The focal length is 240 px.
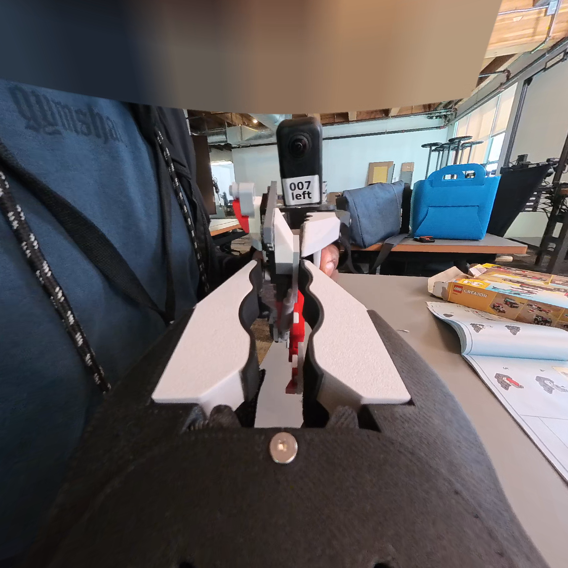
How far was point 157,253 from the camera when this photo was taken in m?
0.207

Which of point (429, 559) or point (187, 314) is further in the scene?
point (187, 314)

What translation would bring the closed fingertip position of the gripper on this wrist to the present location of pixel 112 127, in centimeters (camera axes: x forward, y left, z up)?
(2.1, 12.4, 9.9)

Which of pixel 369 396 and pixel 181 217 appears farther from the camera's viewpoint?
pixel 181 217

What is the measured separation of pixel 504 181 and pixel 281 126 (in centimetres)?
172.6

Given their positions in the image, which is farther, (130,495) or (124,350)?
(124,350)

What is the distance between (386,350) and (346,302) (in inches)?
1.04

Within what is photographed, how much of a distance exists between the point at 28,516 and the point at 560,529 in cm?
33.2

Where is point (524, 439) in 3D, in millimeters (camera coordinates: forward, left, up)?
(231, -233, -150)

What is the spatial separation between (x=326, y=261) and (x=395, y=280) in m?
0.500

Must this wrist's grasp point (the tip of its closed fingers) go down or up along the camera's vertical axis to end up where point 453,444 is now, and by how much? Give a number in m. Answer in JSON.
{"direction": "down", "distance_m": 0.052}

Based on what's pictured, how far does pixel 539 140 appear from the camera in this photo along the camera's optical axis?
11.367 feet

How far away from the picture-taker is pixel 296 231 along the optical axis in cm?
19.7

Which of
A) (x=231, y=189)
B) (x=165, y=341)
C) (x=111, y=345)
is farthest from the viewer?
(x=111, y=345)

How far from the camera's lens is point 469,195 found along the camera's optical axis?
103.0 centimetres

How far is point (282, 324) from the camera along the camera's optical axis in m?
0.147

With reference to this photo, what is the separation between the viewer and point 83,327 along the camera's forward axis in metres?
0.140

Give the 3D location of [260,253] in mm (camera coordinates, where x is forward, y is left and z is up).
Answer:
(173, 17, 22)

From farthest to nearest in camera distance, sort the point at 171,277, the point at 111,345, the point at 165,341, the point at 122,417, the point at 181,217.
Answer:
the point at 181,217 → the point at 171,277 → the point at 111,345 → the point at 165,341 → the point at 122,417

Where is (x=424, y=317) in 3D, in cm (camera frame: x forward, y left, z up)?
(45.1, -26.7, -6.4)

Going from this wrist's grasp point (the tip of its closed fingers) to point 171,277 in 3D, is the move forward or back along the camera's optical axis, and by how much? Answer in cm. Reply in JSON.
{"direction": "forward", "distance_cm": 6.6}

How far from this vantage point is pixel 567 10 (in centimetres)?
304.3

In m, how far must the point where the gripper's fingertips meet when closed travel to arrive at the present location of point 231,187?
0.056

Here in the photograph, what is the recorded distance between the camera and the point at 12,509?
0.113 metres

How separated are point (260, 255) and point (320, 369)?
0.117m

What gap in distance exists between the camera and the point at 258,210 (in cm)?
11.7

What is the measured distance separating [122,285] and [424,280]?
0.674 meters
